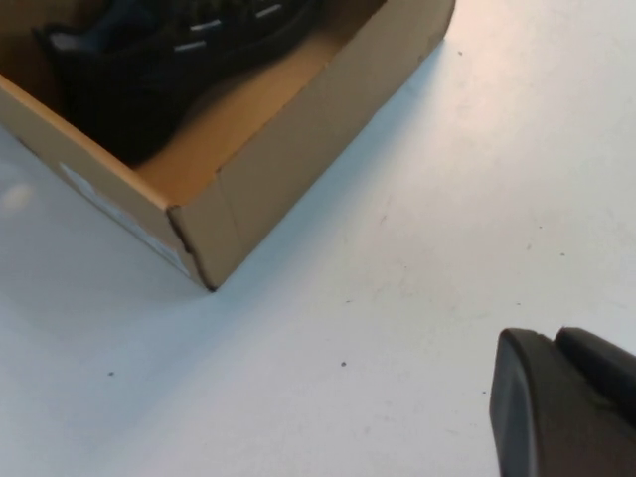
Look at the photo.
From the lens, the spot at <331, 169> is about 19.2 in away.
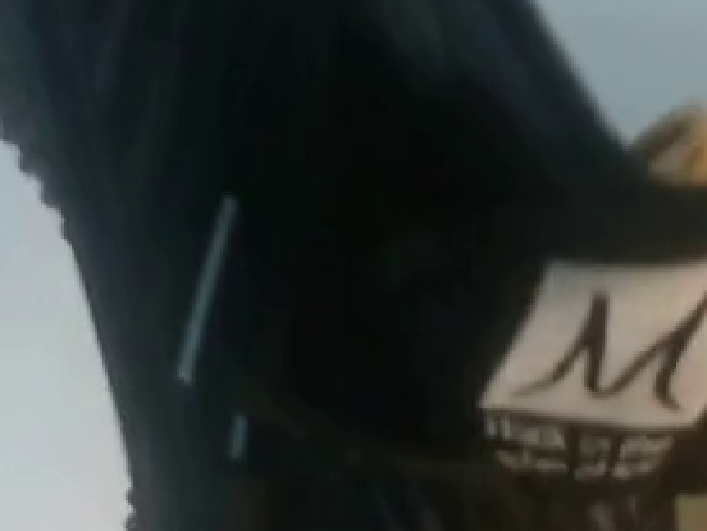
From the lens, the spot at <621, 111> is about 21.8 in away.
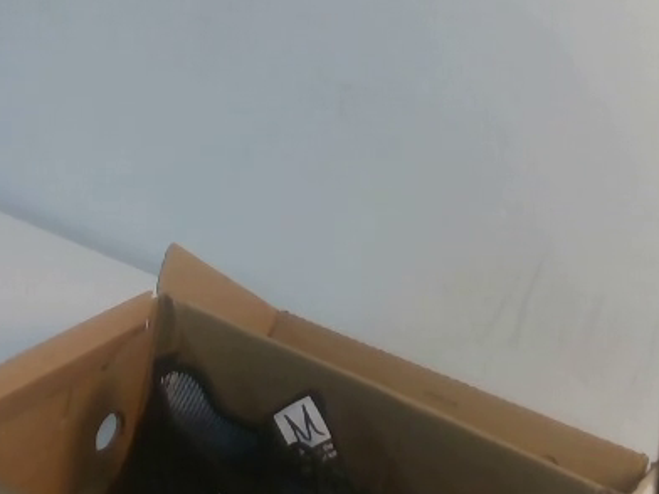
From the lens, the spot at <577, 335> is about 32.0 in away.
